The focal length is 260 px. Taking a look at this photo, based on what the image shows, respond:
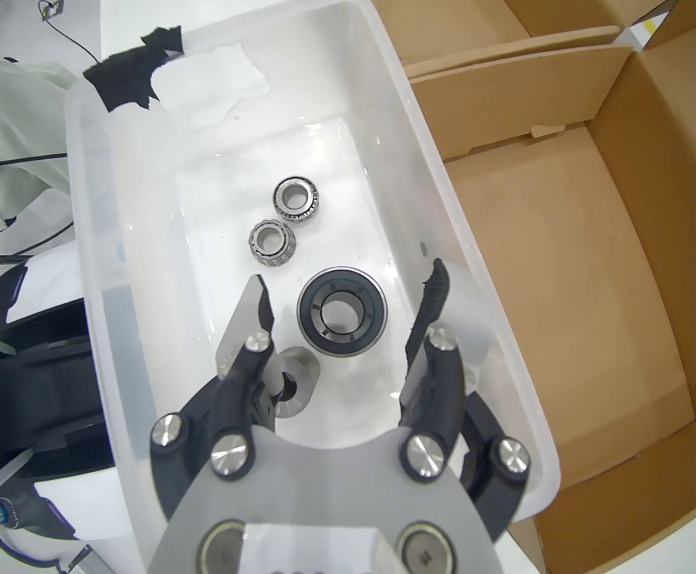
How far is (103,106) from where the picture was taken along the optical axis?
6.24 inches

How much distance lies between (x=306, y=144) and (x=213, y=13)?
0.672 ft

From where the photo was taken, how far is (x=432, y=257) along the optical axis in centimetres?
15.7

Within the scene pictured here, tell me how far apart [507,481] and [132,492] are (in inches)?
6.11

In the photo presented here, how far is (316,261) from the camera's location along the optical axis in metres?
0.221

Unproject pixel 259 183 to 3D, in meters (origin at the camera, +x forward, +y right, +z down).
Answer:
(0.232, -0.073, -0.085)

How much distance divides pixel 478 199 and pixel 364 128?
0.375 ft

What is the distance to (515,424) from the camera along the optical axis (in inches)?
4.68

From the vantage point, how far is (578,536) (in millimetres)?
148

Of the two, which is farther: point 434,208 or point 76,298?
point 76,298

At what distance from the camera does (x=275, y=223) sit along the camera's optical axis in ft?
0.699

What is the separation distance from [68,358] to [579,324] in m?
0.781

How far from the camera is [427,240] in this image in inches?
6.21

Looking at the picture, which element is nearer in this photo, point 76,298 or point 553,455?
point 553,455

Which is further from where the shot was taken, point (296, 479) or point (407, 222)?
point (407, 222)

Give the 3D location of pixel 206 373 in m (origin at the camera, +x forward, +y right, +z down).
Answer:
(0.212, -0.110, 0.078)

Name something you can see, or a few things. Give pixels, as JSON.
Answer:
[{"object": "grey metal sleeve", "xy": [293, 380]}, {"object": "clear plastic bin", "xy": [424, 162]}, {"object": "larger black-faced bearing", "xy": [341, 311]}]

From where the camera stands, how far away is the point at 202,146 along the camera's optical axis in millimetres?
225
